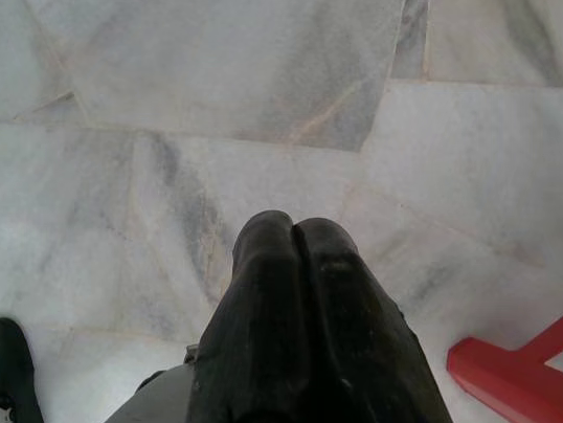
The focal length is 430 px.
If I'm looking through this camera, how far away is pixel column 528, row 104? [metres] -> about 0.681 m
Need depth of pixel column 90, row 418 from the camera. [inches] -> about 25.0 in
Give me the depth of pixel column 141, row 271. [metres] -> about 0.648 m
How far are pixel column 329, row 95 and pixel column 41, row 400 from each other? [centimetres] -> about 64.4 cm
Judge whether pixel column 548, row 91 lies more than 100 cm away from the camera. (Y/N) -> N
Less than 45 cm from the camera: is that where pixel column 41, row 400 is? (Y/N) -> N
